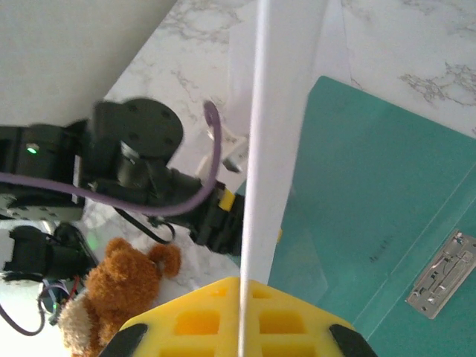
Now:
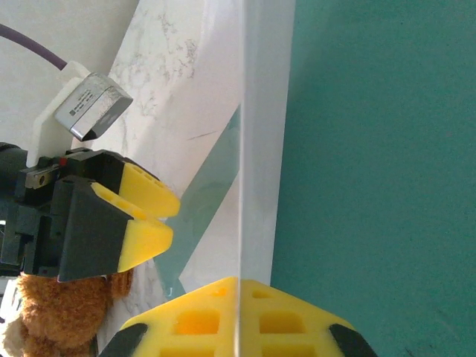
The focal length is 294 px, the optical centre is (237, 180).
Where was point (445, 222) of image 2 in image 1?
[390, 193]
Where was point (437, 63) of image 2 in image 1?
[380, 136]
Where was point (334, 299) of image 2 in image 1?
[350, 231]
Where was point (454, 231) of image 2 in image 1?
[393, 196]
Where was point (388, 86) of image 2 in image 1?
[361, 143]
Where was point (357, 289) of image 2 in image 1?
[360, 224]
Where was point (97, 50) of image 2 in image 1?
[89, 82]
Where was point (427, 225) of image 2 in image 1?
[384, 195]
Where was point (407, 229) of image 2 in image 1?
[377, 197]
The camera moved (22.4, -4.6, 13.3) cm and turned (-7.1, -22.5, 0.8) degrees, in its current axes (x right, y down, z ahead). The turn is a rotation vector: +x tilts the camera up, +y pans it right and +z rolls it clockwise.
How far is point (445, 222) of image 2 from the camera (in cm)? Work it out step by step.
Same point in image 1: (390, 193)
Lens distortion: small
With the camera's turn undone = (390, 193) rotated by (7.1, 22.5, -0.8) degrees = (588, 150)
Parallax in x = 588 - 445 = 143 px
Pixels from centre = 588 - 237 = 351 px
Depth = (focal length * move right - pixels from centre * move ahead) / parallax = (294 * 22.4 - 351 * 13.3) / 143 = (6585.6 - 4668.3) / 143 = 1917.3 / 143 = 13.4 cm
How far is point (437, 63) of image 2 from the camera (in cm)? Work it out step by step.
Same point in image 1: (380, 136)
Lens distortion: small
With the camera's turn undone = (380, 136) rotated by (7.1, 22.5, -0.8) degrees = (577, 70)
Parallax in x = 577 - 437 = 140 px
Pixels from centre = 577 - 237 = 340 px
Depth = (focal length * move right - pixels from centre * move ahead) / parallax = (294 * 22.4 - 340 * 13.3) / 140 = (6585.6 - 4522) / 140 = 2063.6 / 140 = 14.7 cm
